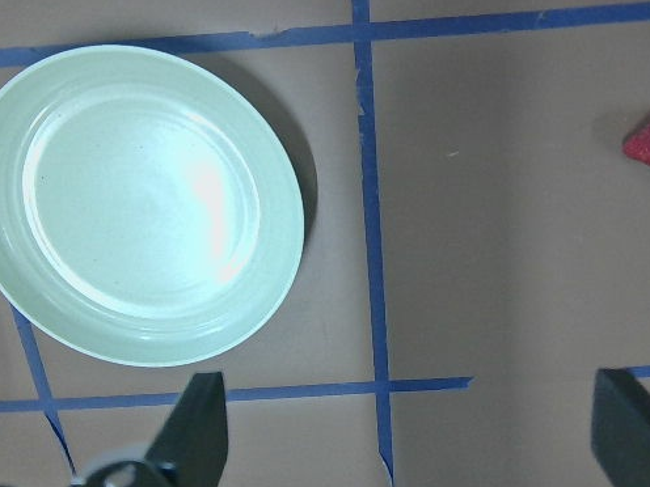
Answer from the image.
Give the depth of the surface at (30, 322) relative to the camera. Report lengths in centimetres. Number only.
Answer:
42.5
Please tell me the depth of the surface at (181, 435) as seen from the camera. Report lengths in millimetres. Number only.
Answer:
116
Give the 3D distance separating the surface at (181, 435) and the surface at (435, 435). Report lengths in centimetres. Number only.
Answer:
35.6
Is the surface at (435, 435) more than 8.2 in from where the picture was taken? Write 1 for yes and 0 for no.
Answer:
1
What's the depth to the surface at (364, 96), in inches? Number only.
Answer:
13.9
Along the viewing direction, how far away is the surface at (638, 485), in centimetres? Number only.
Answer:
11.7
